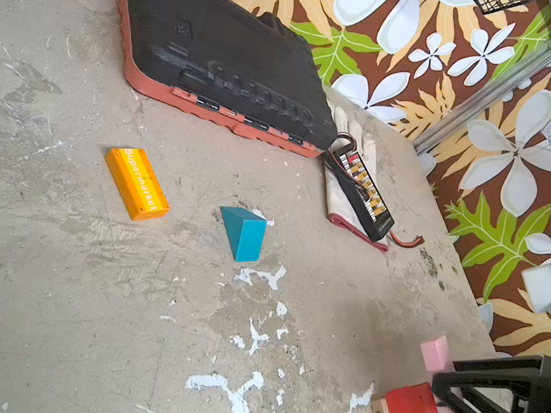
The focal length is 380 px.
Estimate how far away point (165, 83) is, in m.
0.36
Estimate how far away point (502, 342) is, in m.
0.81
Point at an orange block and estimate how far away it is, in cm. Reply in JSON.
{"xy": [126, 161], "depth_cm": 31.1}
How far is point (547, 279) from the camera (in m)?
0.27
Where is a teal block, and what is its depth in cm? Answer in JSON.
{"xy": [247, 227], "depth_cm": 36.5}
